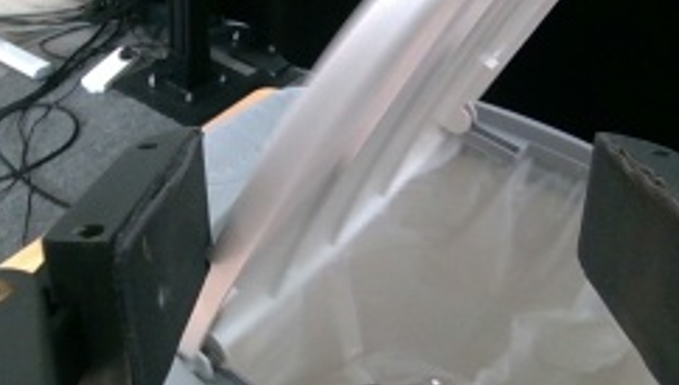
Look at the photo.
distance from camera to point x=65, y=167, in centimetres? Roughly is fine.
Around 146cm.
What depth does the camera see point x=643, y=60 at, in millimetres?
927mm or so.
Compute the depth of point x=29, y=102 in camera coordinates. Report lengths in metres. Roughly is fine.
1.62m.
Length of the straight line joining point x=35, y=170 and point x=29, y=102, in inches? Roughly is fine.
Just about 11in.
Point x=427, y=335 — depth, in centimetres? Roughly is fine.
Roughly 30cm from the viewpoint.
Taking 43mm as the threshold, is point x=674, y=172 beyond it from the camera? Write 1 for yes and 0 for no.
1
